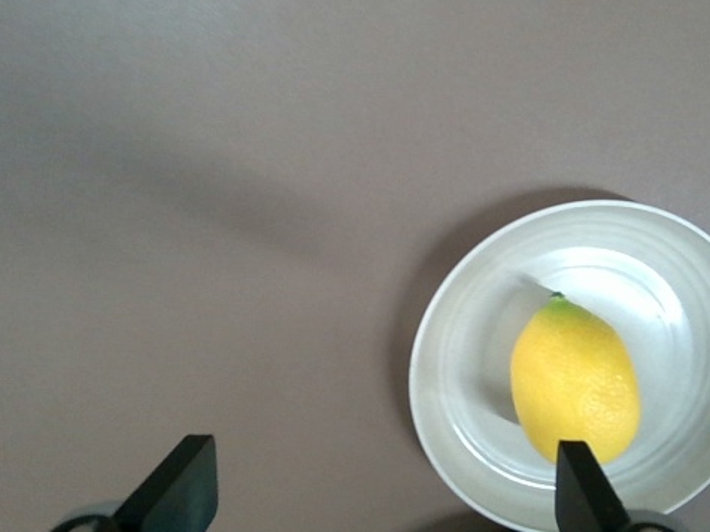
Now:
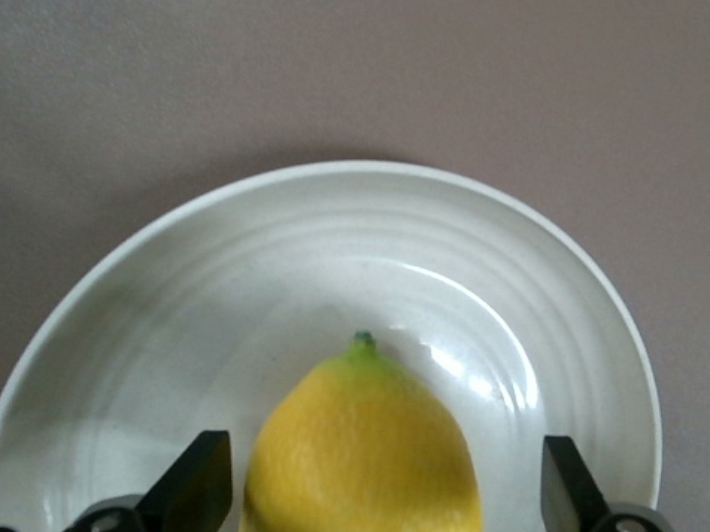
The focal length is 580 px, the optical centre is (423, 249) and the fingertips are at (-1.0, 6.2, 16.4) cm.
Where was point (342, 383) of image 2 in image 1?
[550, 320]
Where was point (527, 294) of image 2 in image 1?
[669, 254]
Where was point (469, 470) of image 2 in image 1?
[624, 356]
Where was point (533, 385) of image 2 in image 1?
[679, 307]
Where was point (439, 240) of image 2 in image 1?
[611, 232]
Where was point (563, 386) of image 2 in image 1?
[699, 306]
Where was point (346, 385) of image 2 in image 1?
[552, 321]
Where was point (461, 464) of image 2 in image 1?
[619, 353]
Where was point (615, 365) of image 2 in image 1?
out of view
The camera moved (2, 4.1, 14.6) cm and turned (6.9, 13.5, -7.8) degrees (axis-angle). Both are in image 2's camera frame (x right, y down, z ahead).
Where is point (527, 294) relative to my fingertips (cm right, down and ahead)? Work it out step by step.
In image 1: (669, 254)
Lens distortion: small
Corrected for the turn = (669, 254) rotated by (-6.9, -13.5, 7.8) degrees = (515, 344)
Disparity in y = 344 − 294 = 50 px
Pixels from centre = 344 − 249 = 95 px
Depth = (focal length × move down − pixels from centre × move ahead) ÷ disparity = (580 × 4.1 − 95 × 14.6) ÷ 50 = (2378 − 1387) ÷ 50 = 991 ÷ 50 = 19.8 cm
Right of the camera = (x − centre x) × depth ÷ focal length = (527 − 423) × 19.8 ÷ 580 = 3.6 cm
Down from the camera = (y − centre y) × depth ÷ focal length = (294 − 249) × 19.8 ÷ 580 = 1.5 cm
Offset = (right, down, depth) − fingertips = (3.6, 1.5, 19.8) − (-1.0, 6.2, 16.4) = (4.6, -4.7, 3.4) cm
If I closed now, would that point be between the fingertips? no
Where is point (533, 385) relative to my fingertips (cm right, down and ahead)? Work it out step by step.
In image 1: (679, 307)
Lens distortion: small, but the point shifts too little to triangulate reliably
Depth by eye ≈ 19.8 cm
Right of the camera = (x − centre x) × depth ÷ focal length = (533 − 423) × 19.8 ÷ 580 = 3.8 cm
Down from the camera = (y − centre y) × depth ÷ focal length = (385 − 249) × 19.8 ÷ 580 = 4.6 cm
Offset = (right, down, depth) − fingertips = (3.8, 4.6, 19.8) − (-1.0, 6.2, 16.4) = (4.8, -1.6, 3.4) cm
If I closed now, would that point be between the fingertips? no
